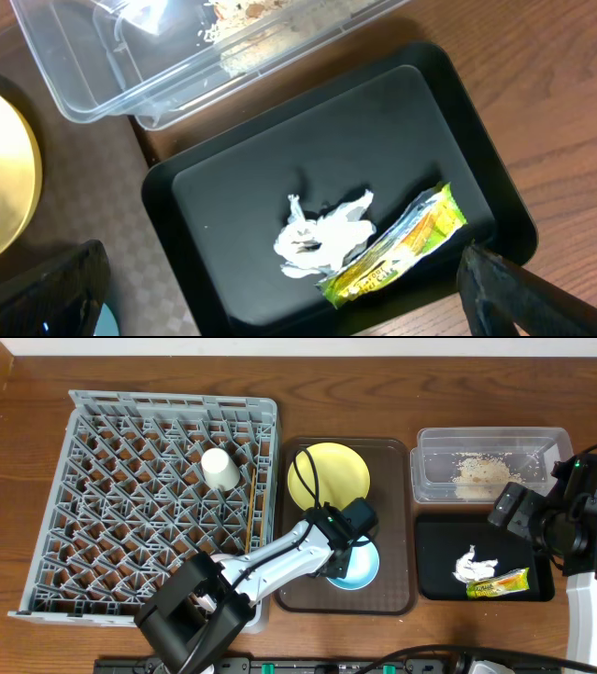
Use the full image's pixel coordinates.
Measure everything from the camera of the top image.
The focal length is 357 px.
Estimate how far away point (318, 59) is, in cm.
32.1
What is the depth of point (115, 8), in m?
0.333
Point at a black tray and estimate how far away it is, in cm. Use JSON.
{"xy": [239, 188], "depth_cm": 32.4}
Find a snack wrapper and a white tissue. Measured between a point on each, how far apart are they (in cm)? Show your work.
Snack wrapper: pixel (397, 249), depth ~ 28.7 cm
White tissue: pixel (321, 235), depth ~ 30.0 cm
Offset across the image ~ 6.1 cm
Depth offset = 30.0 - 28.7 = 1.3 cm
Total distance = sqrt(offset across the image**2 + depth offset**2) = sqrt(6.1**2 + 1.3**2) = 6.2 cm
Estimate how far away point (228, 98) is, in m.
0.330
